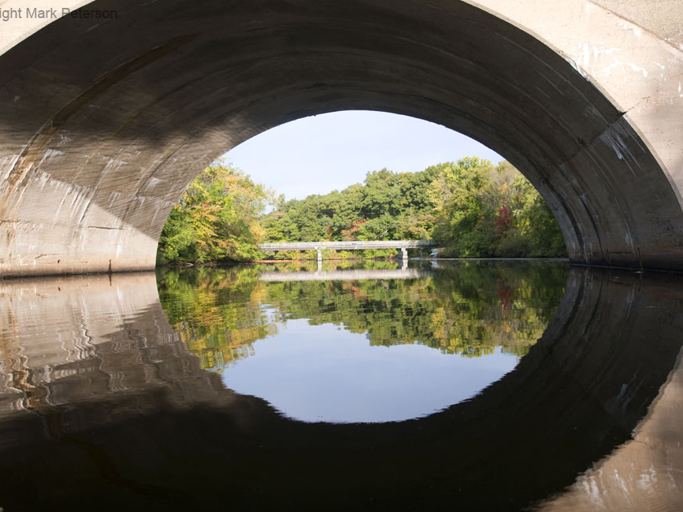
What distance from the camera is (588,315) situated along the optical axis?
743cm

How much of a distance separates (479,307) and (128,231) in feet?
56.7

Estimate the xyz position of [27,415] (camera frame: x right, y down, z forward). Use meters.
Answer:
(-2.00, 1.01, 3.37)

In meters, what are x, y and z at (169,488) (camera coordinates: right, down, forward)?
(-0.76, 1.03, 2.34)

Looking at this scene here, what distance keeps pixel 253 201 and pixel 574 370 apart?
44397 millimetres

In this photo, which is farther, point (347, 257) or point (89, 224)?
point (347, 257)

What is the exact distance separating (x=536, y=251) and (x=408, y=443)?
35.8m

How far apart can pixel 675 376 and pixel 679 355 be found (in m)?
0.84

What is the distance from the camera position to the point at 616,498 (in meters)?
2.14

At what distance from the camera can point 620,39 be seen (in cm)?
904

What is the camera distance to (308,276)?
24.1 meters

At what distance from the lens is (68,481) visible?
2408mm

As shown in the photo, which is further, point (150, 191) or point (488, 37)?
point (150, 191)

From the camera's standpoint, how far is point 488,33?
30.8ft

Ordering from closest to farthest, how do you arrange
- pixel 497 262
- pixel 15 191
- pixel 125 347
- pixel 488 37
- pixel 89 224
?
pixel 125 347 < pixel 488 37 < pixel 15 191 < pixel 89 224 < pixel 497 262

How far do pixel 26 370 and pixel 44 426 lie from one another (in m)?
1.76

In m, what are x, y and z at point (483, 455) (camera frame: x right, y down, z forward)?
(0.70, 0.98, 2.63)

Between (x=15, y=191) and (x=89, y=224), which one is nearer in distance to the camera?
(x=15, y=191)

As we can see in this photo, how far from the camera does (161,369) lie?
4.59 meters

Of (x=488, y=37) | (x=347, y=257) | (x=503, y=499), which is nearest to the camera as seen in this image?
(x=503, y=499)

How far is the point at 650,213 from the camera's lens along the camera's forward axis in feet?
36.6

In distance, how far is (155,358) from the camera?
5.10 metres

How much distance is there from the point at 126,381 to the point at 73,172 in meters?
14.1
